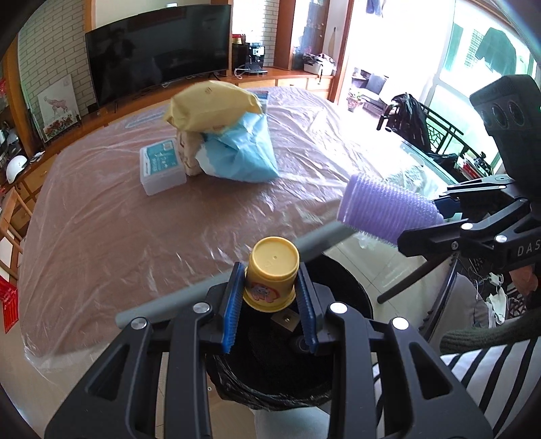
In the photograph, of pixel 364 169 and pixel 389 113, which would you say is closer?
pixel 364 169

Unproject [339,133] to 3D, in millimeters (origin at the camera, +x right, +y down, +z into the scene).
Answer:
(128, -158, 337)

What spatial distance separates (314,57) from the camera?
1809 millimetres

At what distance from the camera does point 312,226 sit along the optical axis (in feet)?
0.654

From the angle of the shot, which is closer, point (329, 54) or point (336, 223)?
point (336, 223)

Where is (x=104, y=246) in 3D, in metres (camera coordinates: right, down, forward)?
(-0.167, 0.026, 0.164)

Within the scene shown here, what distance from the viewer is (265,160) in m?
0.214

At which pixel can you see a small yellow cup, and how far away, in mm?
(272, 273), 95 mm

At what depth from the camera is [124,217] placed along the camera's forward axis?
7.40 inches

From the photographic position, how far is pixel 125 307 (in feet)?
0.433

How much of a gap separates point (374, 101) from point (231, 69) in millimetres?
2054

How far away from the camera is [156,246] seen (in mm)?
172

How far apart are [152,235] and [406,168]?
387mm

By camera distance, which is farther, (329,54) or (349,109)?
(349,109)

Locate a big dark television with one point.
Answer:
(159, 50)

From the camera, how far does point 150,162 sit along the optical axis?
0.694ft

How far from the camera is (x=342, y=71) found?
1.992 metres

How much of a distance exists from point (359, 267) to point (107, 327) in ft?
3.846

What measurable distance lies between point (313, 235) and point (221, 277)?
8.2 cm

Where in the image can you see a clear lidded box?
[161,165]
